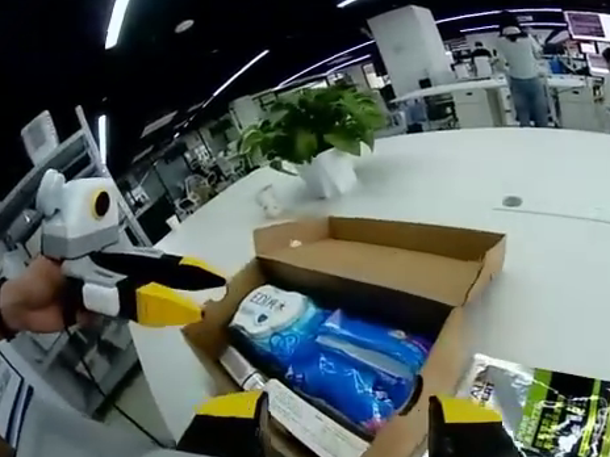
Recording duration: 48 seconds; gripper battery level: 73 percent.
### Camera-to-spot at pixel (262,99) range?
247.4 inches

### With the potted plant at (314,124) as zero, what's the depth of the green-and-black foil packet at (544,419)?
-20.0 inches

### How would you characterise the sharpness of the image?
The image is somewhat soft and lacks fine detail.

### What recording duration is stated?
48 seconds

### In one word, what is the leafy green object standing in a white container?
Plant

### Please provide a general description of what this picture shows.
The picture shows an office with a white table bearing an open cardboard box of blue packages, a shiny packet and a potted plant, while a hand at the left holds a gripper with yellow-tipped jaws.

